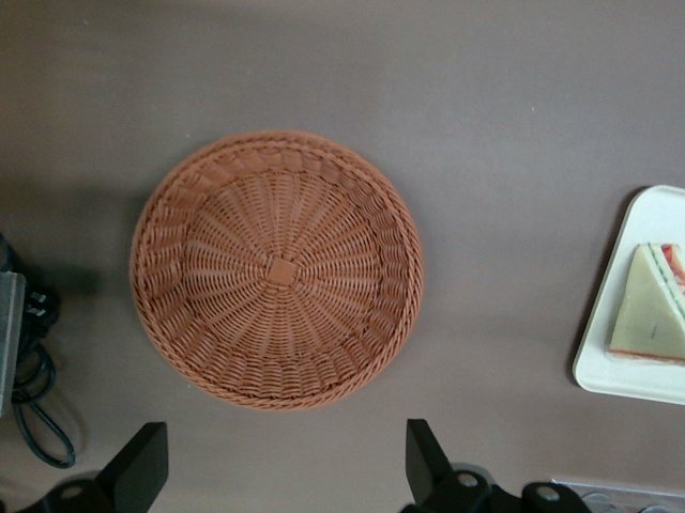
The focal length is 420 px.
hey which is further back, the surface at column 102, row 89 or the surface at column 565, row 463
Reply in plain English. The surface at column 565, row 463 sits farther back.
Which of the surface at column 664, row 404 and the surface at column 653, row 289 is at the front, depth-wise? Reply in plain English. The surface at column 653, row 289 is closer.
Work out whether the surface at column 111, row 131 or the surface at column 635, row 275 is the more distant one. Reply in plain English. The more distant is the surface at column 635, row 275.
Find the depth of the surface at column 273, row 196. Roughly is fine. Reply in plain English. 43 cm.
